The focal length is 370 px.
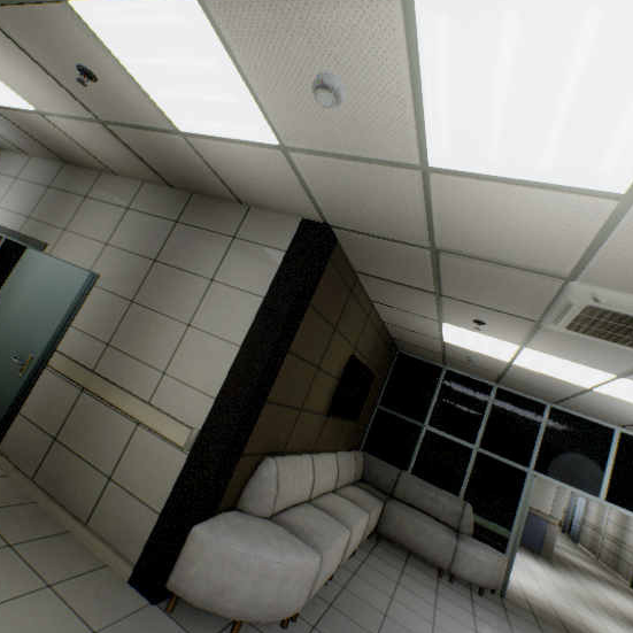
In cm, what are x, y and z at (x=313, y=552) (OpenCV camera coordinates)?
(-2, 204, 328)

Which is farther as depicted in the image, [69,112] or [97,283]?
[97,283]

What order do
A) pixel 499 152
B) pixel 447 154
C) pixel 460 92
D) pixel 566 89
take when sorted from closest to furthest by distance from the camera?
pixel 566 89, pixel 460 92, pixel 499 152, pixel 447 154

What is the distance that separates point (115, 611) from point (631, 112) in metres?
3.99

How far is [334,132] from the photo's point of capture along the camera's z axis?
6.98 feet

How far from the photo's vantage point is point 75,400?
147 inches

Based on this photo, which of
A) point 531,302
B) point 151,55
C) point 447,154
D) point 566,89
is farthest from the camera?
point 531,302

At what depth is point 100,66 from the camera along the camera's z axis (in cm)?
251

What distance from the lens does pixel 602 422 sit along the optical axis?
6.27 m

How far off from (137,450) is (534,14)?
3.82 meters

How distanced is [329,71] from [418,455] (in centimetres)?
691

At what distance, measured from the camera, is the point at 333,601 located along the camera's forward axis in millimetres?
3860

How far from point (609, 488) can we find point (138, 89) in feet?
27.2

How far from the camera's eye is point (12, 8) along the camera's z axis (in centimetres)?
233

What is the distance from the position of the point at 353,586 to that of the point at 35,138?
6.59 m

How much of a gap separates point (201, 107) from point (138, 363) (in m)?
2.38

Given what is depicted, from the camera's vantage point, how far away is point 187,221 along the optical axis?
13.2ft

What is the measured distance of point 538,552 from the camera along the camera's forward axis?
10.7 m

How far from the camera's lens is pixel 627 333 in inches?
110

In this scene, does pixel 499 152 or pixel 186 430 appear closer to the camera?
pixel 499 152

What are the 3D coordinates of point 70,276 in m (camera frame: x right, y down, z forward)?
(-2.63, -0.44, 4.05)

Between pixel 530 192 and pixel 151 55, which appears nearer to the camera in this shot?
pixel 530 192

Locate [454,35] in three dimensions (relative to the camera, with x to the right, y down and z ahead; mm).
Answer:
(517, -1056, 1320)
